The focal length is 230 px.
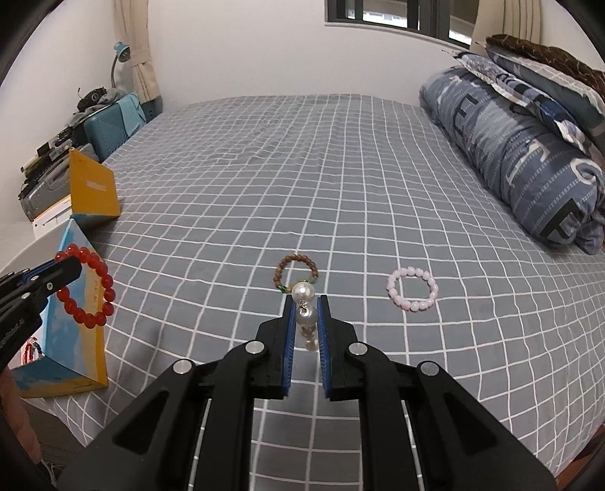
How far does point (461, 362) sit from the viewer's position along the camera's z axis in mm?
205

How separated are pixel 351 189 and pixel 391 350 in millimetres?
340

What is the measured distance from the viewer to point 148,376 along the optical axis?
193 mm

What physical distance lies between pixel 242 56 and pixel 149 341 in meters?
1.19

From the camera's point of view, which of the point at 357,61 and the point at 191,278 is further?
the point at 357,61

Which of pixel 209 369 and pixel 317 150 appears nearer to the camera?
pixel 209 369

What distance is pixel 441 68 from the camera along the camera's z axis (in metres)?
0.70

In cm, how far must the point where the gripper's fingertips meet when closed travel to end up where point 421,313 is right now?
19.4

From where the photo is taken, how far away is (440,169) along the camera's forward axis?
1.836 ft

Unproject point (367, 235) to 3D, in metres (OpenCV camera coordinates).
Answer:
(0.092, -0.017, 0.360)

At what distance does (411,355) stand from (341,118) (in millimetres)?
820

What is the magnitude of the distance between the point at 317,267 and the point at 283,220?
119 mm

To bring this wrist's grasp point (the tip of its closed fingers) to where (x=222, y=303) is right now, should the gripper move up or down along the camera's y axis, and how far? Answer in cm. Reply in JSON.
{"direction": "down", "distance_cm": 3.5}

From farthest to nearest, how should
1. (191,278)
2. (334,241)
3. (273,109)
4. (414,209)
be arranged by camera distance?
(273,109), (414,209), (334,241), (191,278)

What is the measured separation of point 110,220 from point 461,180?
910 millimetres

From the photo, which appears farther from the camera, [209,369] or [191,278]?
[191,278]

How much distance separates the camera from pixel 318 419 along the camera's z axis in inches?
7.09

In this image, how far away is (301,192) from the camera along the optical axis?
0.46m

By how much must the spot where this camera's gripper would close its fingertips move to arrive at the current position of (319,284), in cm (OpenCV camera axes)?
(1.2, 1.2, 16.3)

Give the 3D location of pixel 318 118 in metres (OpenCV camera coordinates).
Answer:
(0.037, -0.478, 0.782)

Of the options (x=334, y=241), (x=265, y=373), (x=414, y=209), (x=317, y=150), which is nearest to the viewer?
(x=265, y=373)

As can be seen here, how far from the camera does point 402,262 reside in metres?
0.32

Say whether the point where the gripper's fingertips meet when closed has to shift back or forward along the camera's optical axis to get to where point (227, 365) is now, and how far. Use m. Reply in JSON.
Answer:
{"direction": "back", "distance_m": 0.067}

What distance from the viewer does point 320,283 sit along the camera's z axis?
293 millimetres

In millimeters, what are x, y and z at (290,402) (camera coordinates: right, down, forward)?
(-18, 154, 191)

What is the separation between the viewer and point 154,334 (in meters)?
0.23

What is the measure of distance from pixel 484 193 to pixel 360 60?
0.79 metres
